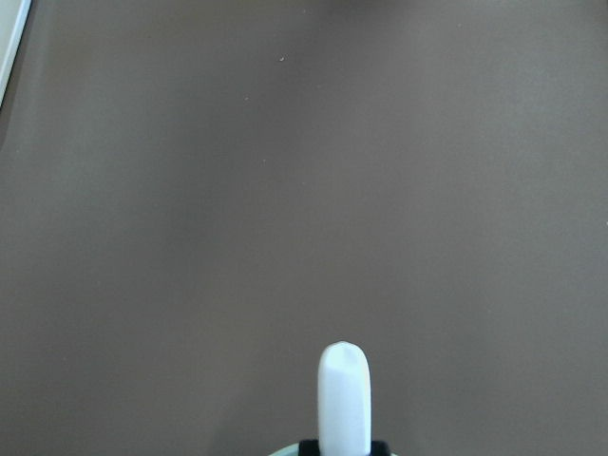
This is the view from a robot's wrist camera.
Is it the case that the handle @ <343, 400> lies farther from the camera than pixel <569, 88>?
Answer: no
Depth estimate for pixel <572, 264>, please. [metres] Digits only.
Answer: 0.264
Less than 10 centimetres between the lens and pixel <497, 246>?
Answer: no
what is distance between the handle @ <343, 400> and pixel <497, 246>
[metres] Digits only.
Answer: 0.175
